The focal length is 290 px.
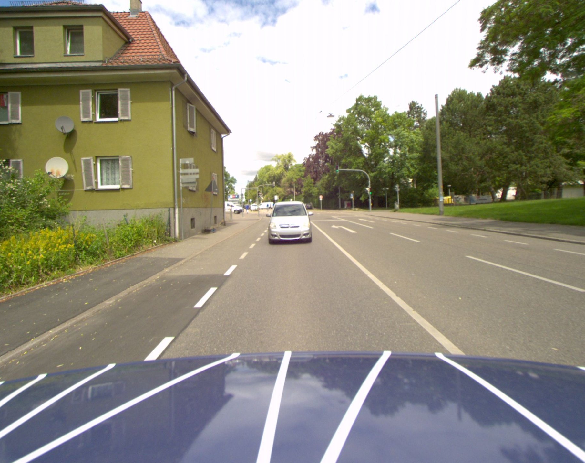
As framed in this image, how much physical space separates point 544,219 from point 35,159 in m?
24.1

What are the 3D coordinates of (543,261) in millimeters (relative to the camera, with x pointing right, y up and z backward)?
(6446, -750, -7779)

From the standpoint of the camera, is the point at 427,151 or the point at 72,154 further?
the point at 427,151

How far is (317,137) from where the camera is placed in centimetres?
7557

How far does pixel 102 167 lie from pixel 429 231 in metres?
15.5

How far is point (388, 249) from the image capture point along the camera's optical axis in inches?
388

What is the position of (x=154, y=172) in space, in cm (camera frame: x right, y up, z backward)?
(-555, 235, -1152)

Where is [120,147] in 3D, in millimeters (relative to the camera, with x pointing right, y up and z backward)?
(-6898, 3353, -11416)

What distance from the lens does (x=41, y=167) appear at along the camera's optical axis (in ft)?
37.6

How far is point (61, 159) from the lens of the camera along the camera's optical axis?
37.6 ft

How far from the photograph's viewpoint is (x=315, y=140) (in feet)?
256

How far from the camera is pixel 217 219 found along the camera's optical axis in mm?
18798

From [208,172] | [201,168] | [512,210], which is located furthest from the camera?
[512,210]

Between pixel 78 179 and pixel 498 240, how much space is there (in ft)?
54.9

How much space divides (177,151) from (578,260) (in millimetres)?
13641

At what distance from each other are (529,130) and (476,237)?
29.4 metres

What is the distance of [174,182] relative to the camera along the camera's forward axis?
458 inches

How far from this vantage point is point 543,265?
7.29 m

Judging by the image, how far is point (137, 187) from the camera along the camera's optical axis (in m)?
11.5

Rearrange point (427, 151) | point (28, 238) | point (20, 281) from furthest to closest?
point (427, 151) > point (28, 238) > point (20, 281)

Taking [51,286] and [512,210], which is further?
[512,210]

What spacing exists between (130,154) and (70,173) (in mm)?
2530

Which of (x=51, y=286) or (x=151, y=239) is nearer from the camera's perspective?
(x=51, y=286)
